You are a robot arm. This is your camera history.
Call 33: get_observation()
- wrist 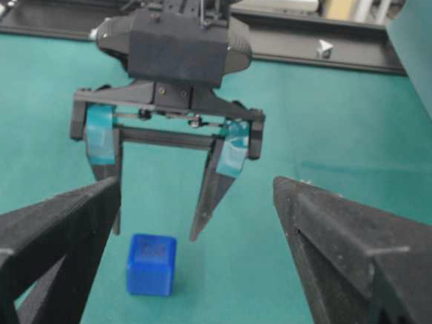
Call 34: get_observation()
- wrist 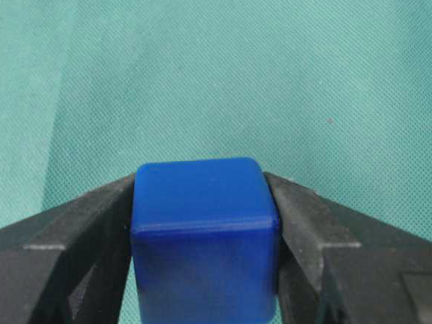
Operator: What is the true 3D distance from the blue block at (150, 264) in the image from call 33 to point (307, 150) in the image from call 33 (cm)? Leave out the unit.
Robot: 28.1
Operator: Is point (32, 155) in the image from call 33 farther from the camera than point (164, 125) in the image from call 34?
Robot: yes
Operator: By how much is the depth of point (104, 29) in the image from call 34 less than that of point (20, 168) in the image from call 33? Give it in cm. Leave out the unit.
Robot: 27.5
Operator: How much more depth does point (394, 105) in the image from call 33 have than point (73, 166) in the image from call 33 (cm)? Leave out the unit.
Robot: 17.5
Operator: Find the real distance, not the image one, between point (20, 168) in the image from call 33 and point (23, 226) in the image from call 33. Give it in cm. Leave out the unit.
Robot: 44.1
